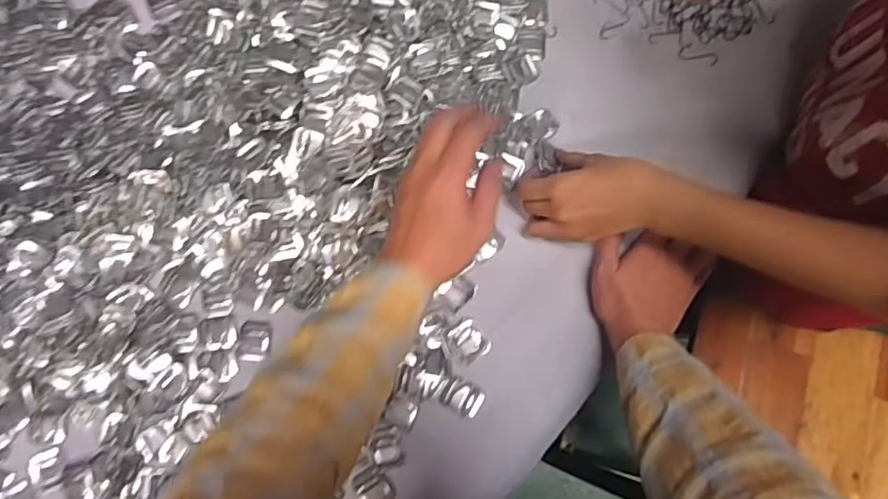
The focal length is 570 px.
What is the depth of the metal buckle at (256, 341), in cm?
54.1
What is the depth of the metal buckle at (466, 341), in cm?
52.5
